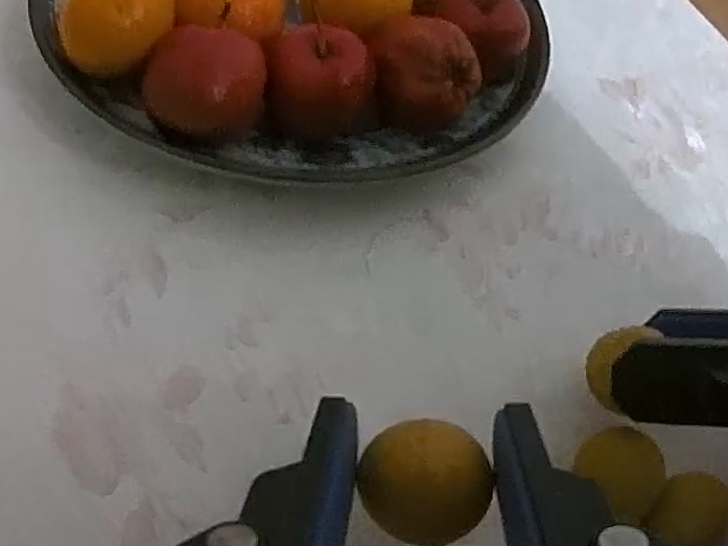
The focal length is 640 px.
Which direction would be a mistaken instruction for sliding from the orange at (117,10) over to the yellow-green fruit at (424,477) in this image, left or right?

left

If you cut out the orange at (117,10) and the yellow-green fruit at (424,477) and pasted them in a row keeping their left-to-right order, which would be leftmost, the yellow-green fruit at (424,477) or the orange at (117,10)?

the orange

